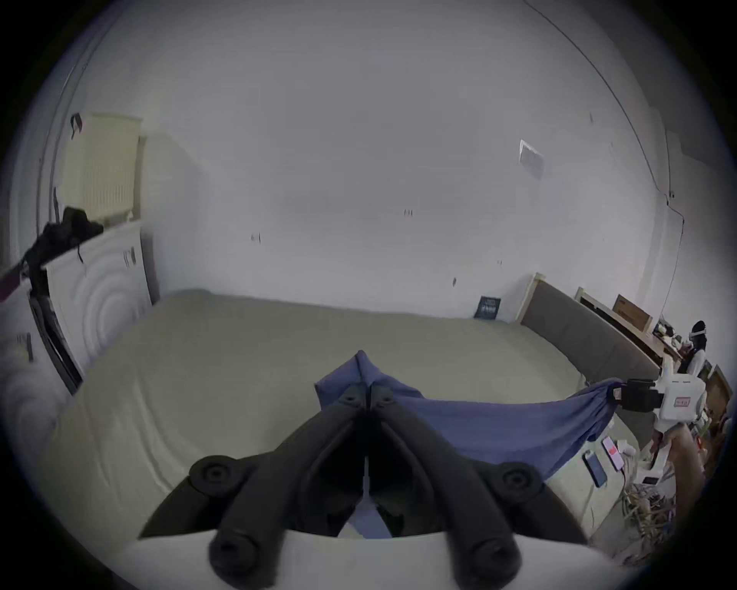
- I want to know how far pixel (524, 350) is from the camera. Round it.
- 89 cm
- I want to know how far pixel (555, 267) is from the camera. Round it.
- 120 cm
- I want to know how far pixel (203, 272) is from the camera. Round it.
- 86 cm
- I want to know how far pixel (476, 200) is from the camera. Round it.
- 92 cm
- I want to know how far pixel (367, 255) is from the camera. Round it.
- 96 cm
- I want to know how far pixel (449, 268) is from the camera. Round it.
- 106 cm
